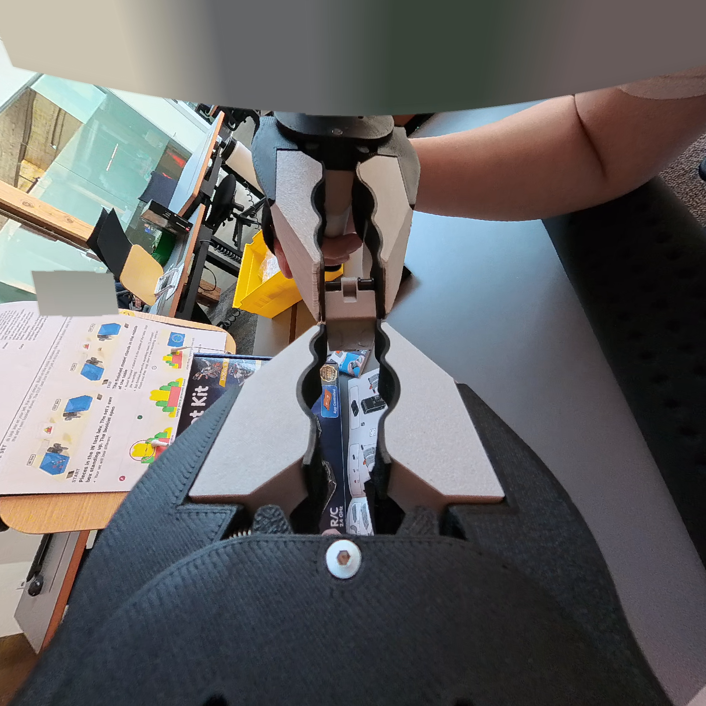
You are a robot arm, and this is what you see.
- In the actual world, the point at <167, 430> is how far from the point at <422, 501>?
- ~495 mm
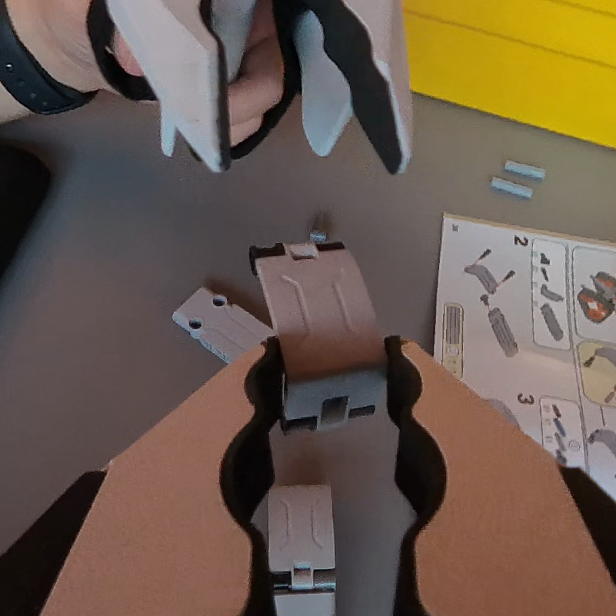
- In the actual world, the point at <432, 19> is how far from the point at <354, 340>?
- ~268 mm
